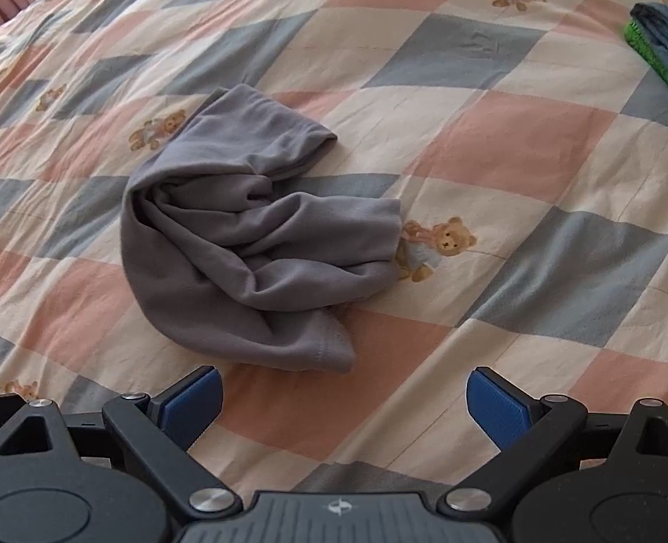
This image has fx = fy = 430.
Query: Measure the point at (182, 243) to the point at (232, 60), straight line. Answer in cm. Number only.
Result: 30.5
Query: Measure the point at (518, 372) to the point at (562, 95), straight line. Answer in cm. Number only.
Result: 28.1
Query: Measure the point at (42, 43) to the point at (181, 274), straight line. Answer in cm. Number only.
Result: 82.7
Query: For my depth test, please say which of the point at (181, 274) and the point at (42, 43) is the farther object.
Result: point at (42, 43)
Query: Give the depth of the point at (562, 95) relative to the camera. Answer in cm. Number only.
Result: 37.2
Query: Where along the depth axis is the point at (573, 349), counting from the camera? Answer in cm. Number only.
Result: 29.1
